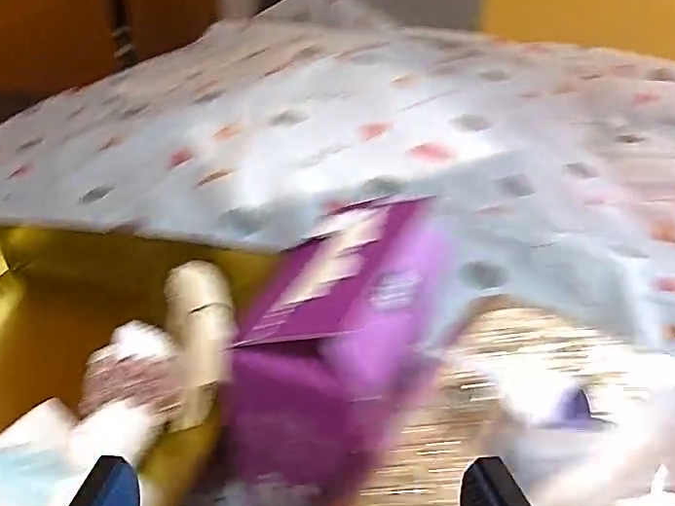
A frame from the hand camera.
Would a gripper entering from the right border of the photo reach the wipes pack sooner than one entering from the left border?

no

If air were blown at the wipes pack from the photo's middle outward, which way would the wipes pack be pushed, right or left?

left

